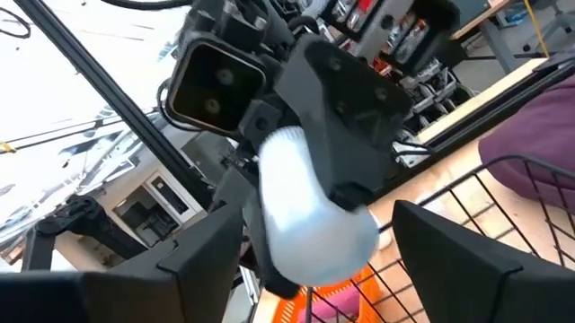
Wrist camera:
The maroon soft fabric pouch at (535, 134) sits 0.352m from the gripper's fingertips.
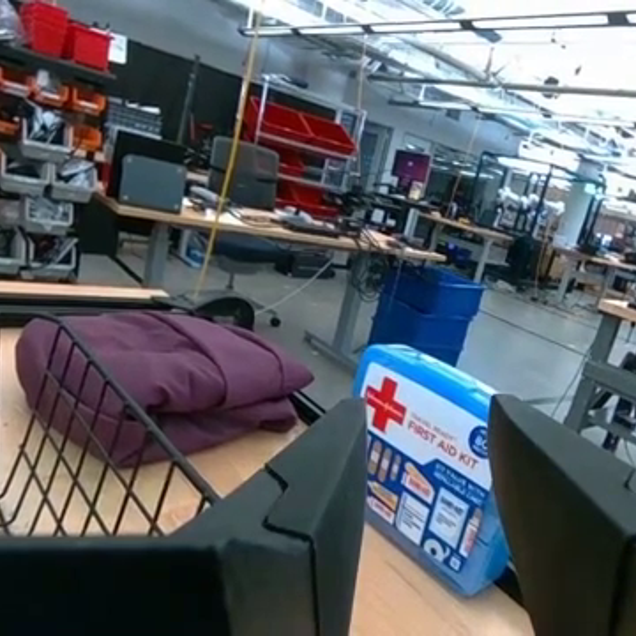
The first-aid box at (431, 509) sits 0.319m from the gripper's fingertips.
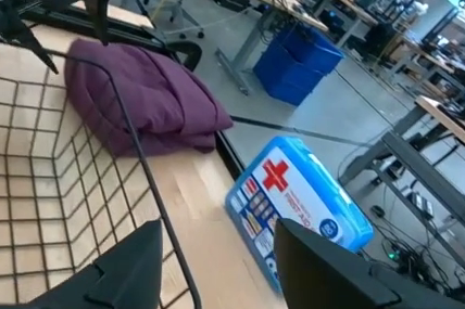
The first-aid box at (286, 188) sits 0.324m from the gripper's fingertips.
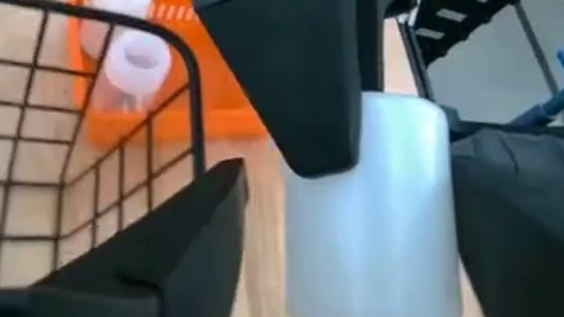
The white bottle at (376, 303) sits 0.027m from the gripper's fingertips.
